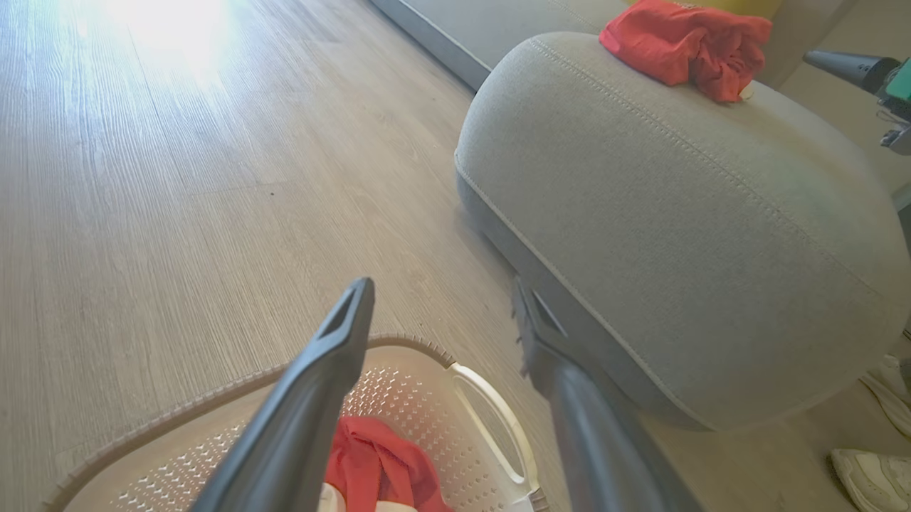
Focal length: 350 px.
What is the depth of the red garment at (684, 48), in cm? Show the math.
Real size ≈ 19.0 cm
Endpoints: (602, 32), (764, 64)
Size in pixels = sqrt((764 - 602)^2 + (64 - 32)^2) = 165 px
Distance = focal length * real size / size in pixels = 350 * 19.0 / 165 = 40.3 cm
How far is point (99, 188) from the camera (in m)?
0.489
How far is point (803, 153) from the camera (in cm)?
35.9
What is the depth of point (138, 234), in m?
0.461
